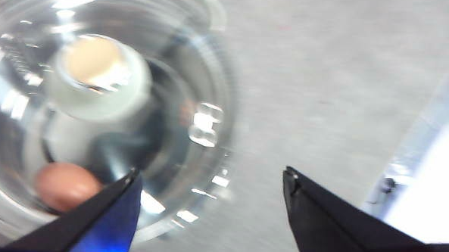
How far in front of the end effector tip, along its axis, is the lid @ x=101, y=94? 12.0cm.
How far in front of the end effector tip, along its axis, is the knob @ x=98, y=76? 11.7cm.
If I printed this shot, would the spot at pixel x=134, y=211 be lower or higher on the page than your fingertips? Lower.
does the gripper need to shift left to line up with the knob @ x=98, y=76 Yes.
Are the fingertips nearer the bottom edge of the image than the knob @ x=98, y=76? Yes.
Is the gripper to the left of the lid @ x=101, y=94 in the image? No.
